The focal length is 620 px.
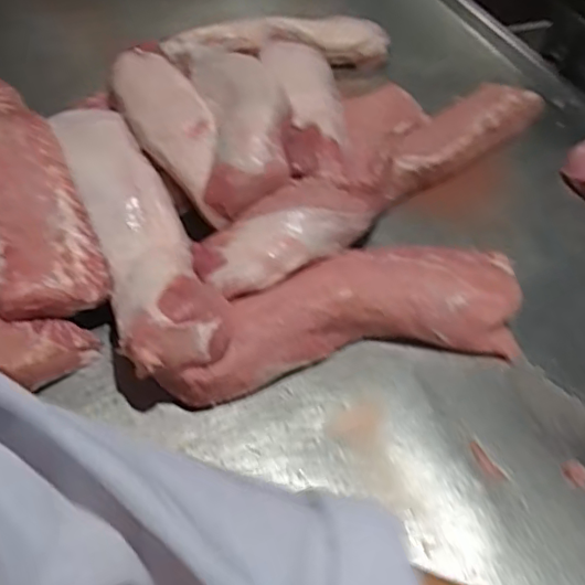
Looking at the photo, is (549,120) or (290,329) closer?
(290,329)

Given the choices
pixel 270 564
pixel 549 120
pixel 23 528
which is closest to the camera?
pixel 23 528

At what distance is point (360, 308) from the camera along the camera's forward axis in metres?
0.712

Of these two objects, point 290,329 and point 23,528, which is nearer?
point 23,528

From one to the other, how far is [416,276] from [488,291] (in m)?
0.089

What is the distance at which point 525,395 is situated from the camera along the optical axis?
28.63 inches

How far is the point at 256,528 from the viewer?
11.08 inches

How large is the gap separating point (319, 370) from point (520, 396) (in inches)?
9.35

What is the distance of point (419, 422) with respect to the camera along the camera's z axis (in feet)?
2.267

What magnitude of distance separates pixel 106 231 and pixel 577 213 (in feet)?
2.246

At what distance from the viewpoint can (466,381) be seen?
2.397 ft

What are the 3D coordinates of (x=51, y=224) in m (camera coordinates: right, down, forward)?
(-0.289, -0.081, 0.740)

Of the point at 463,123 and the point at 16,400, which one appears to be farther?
the point at 463,123

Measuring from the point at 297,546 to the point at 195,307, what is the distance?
38.3 centimetres

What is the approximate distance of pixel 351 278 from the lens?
0.752m

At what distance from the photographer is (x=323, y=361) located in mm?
743

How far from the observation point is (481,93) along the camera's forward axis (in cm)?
110.7

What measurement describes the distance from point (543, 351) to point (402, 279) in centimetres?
20.1

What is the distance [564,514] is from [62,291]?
1.918ft

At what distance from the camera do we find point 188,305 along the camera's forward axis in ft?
2.104

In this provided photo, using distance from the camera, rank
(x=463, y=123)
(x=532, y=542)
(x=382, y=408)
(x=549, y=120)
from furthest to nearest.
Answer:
1. (x=549, y=120)
2. (x=463, y=123)
3. (x=382, y=408)
4. (x=532, y=542)

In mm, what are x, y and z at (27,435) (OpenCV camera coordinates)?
(-104, 56, 241)

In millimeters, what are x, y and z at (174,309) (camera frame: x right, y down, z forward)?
(-121, 18, 636)
